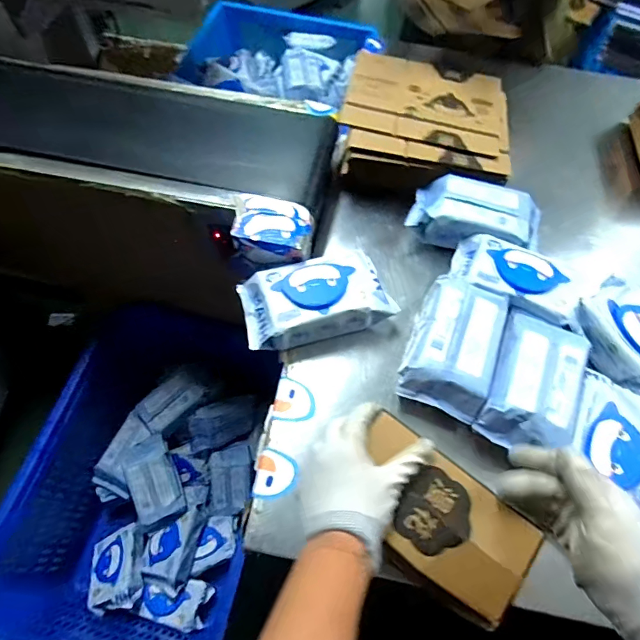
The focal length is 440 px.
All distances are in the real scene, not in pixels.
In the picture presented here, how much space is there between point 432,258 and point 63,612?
1080 mm

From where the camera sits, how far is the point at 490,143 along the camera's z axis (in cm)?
75.0

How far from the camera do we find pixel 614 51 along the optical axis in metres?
1.401

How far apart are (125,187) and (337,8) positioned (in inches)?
80.02

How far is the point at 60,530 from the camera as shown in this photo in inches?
40.93

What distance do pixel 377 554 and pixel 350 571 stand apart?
0.094 ft

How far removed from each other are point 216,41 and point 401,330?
1292 millimetres

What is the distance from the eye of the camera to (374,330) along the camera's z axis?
2.257ft

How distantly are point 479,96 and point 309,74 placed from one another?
0.597m

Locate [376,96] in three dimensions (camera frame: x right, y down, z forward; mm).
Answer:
(102, -406, 793)

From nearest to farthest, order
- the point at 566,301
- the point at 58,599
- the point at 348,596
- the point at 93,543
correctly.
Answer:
1. the point at 348,596
2. the point at 566,301
3. the point at 58,599
4. the point at 93,543

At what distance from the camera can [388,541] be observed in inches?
15.67

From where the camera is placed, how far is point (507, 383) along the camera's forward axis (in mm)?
567

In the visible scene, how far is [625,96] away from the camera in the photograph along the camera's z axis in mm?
956

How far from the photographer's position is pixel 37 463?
36.80 inches

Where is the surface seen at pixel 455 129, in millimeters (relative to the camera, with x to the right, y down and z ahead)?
(236, -332, 760)

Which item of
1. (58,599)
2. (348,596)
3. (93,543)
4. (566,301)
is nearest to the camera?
(348,596)

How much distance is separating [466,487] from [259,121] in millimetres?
651

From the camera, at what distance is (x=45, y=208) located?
1138 mm

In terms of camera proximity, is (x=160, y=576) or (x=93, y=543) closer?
(x=160, y=576)

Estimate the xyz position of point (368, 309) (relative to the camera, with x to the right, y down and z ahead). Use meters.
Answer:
(0.070, -0.015, 0.627)

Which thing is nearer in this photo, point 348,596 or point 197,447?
point 348,596

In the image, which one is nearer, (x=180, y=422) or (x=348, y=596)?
(x=348, y=596)
